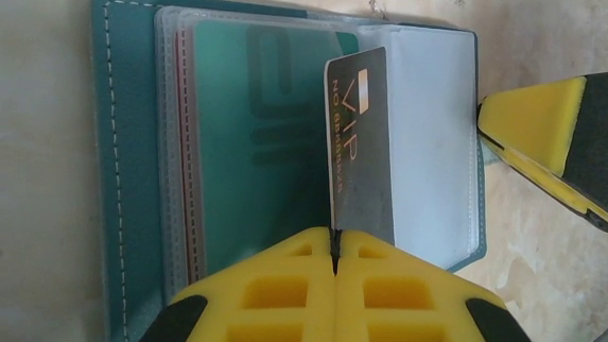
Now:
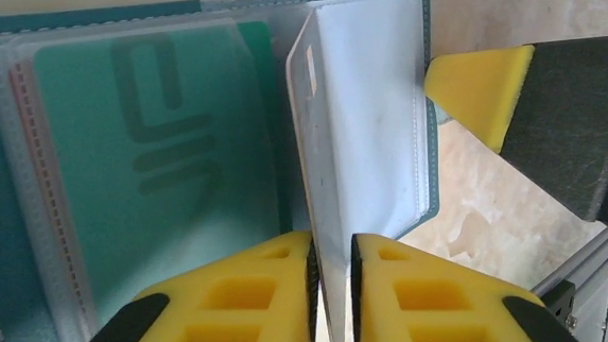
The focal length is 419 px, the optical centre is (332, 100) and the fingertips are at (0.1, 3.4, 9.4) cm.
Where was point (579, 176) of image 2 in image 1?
out of view
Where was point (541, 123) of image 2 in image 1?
[599, 147]
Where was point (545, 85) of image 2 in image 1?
[600, 112]
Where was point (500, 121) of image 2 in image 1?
[559, 146]
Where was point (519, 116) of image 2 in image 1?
[577, 141]
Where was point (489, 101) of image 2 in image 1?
[545, 128]
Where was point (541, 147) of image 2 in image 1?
[602, 169]
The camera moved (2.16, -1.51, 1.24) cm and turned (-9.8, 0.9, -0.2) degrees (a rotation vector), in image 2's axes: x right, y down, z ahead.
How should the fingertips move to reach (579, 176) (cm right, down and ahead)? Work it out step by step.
In image 1: out of view, so can't triangulate
Depth ~ 12.5 cm
Right of the camera = (x - centre x) * depth / focal length = (579 - 332) * 12.5 / 419 = 7.4 cm
Down from the camera = (y - centre y) * depth / focal length = (176 - 100) * 12.5 / 419 = 2.3 cm
Offset = (right, down, depth) - fingertips = (7.4, 2.3, 12.5) - (0.1, 3.4, 9.4) = (7.3, -1.1, 3.1) cm
Would the fingertips close on that exact spot? no
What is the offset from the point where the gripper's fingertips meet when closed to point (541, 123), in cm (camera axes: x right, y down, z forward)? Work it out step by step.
In image 1: (599, 147)
Lens distortion: small
Corrected for the turn = (599, 147) rotated by (9.8, -0.9, 0.2) degrees = (589, 76)
Disparity in x = 589 - 541 = 48 px
Pixels from centre = 589 - 332 = 257 px
Depth = (focal length * move right - pixels from centre * move ahead) / disparity = (419 * 2.16 - 257 * 1.24) / 48 = (905.04 - 318.68) / 48 = 586.36 / 48 = 12.2 cm
Right of the camera = (x - centre x) * depth / focal length = (541 - 332) * 12.2 / 419 = 6.1 cm
Down from the camera = (y - centre y) * depth / focal length = (123 - 100) * 12.2 / 419 = 0.7 cm
Offset = (right, down, depth) - fingertips = (6.1, 0.7, 12.2) - (0.1, 3.4, 9.4) = (6.0, -2.7, 2.8) cm
Would the fingertips close on that exact spot? no
